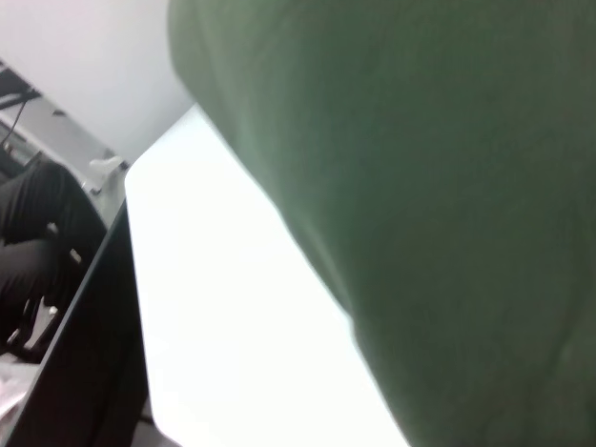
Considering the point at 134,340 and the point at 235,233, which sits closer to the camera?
the point at 235,233

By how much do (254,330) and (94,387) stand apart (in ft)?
1.102

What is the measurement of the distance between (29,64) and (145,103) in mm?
124

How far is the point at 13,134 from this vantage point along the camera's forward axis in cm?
221.0

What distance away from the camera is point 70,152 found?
238.4 cm

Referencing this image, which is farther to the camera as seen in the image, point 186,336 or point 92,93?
point 92,93

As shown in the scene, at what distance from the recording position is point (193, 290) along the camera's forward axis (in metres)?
0.426

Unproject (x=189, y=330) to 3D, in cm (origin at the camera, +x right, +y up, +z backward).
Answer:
(-7.4, -7.3, -39.8)

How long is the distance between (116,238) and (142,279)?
0.179 m

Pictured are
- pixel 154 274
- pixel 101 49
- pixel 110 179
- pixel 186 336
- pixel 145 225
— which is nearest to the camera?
pixel 186 336

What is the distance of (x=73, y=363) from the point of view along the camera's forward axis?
1.951 feet

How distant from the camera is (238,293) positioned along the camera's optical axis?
1.274 feet

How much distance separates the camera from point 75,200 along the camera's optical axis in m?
1.813

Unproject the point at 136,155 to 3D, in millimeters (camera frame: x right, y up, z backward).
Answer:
(-195, 82, -708)

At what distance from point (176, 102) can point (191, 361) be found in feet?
1.286

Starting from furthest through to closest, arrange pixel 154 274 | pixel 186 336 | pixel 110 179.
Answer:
pixel 110 179
pixel 154 274
pixel 186 336

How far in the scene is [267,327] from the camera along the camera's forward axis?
1.143 feet

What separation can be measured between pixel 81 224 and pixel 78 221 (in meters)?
0.012

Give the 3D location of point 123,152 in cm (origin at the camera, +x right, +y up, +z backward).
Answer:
(-21.0, 8.5, -70.5)

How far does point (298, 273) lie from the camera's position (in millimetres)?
360

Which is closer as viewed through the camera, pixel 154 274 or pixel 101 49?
pixel 154 274

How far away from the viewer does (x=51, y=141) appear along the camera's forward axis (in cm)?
232.4

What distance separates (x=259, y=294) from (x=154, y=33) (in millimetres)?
392
